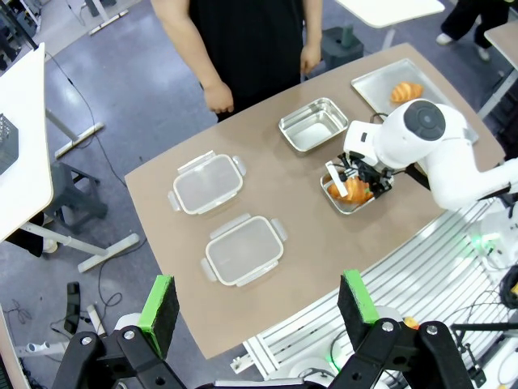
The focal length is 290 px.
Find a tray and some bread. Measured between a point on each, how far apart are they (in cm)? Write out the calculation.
Tray: at (316, 123), depth ~ 88.0 cm
Bread: at (405, 92), depth ~ 84.6 cm
Offset across the image ~ 33.1 cm
Depth offset = 88.0 - 84.6 = 3.4 cm
Distance = sqrt(offset across the image**2 + depth offset**2) = sqrt(33.1**2 + 3.4**2) = 33.3 cm
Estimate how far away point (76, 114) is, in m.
2.132
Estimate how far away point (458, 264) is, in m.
0.822
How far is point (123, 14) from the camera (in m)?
2.579
